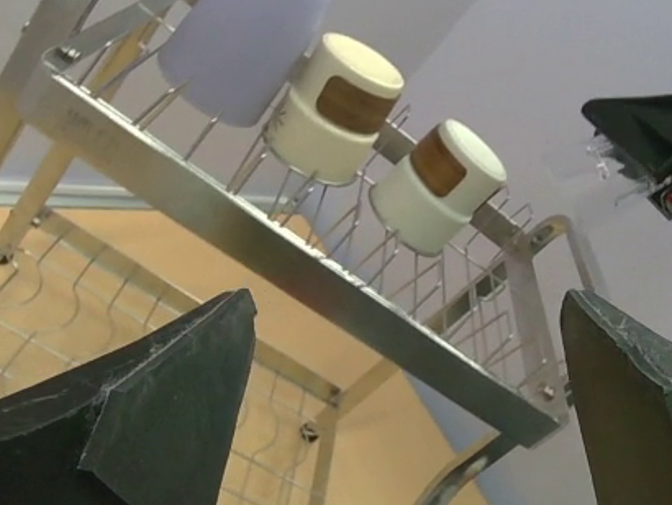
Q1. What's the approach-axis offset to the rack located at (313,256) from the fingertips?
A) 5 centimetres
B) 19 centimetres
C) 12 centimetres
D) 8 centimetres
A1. C)

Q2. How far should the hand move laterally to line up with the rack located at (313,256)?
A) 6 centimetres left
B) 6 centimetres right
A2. A)

